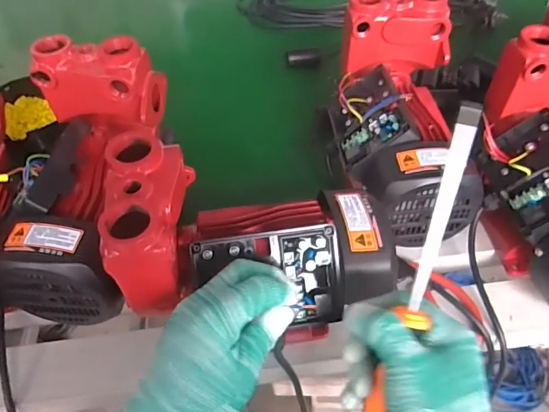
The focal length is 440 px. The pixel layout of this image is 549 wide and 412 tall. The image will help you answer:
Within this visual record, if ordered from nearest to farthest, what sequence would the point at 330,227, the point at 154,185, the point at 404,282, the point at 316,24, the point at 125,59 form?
the point at 154,185 → the point at 330,227 → the point at 125,59 → the point at 404,282 → the point at 316,24

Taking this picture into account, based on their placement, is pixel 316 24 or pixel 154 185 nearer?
pixel 154 185

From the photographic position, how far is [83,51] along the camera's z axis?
448 mm

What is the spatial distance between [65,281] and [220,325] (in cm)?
18.3

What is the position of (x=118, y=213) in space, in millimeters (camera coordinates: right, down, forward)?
(-111, 6, 315)

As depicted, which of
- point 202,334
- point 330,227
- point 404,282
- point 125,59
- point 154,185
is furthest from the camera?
point 404,282

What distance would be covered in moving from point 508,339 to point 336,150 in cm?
27.8

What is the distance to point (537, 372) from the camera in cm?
113.3

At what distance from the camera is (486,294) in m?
0.476

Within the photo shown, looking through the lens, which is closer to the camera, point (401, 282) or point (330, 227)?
point (330, 227)

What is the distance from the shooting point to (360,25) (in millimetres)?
507

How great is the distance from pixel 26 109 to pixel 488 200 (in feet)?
2.179

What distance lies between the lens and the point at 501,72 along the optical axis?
1.587 feet

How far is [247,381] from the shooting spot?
0.307 meters

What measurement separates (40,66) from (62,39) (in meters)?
0.039

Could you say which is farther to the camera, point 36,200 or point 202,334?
point 36,200

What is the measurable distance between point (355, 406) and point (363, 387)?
1.6 centimetres

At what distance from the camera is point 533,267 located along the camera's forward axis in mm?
467

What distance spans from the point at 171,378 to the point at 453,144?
0.785 feet

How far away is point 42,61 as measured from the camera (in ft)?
1.470

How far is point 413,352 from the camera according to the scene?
28.7 cm

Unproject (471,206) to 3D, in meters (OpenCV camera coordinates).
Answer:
(0.209, 0.000, 0.474)

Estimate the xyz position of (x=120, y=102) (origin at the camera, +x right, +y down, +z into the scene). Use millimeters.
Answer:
(-158, -106, 454)
